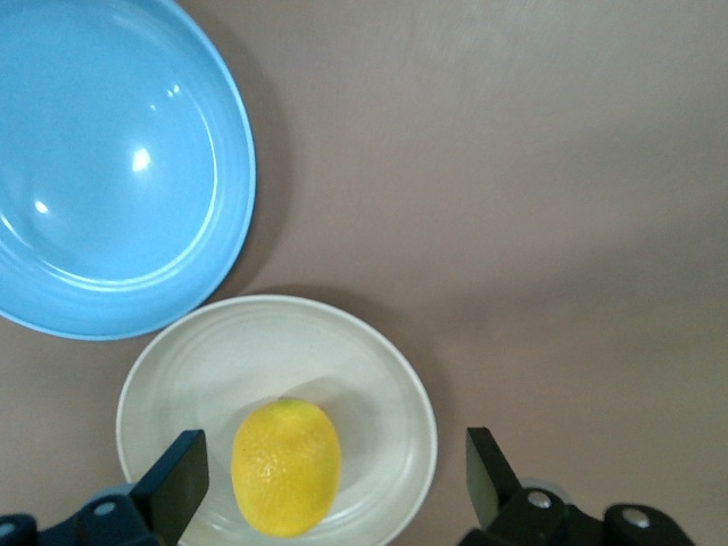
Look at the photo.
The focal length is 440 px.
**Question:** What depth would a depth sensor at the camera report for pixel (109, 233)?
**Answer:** 25.7 centimetres

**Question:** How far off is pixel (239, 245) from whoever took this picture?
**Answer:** 24.0 centimetres

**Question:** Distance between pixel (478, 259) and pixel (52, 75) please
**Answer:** 25.4 centimetres

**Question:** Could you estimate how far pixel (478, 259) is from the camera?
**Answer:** 25.5 centimetres

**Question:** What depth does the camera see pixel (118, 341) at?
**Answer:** 27.8 centimetres

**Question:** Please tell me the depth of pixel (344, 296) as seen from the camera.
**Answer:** 26.4 centimetres

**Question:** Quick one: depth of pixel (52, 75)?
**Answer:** 23.4 centimetres

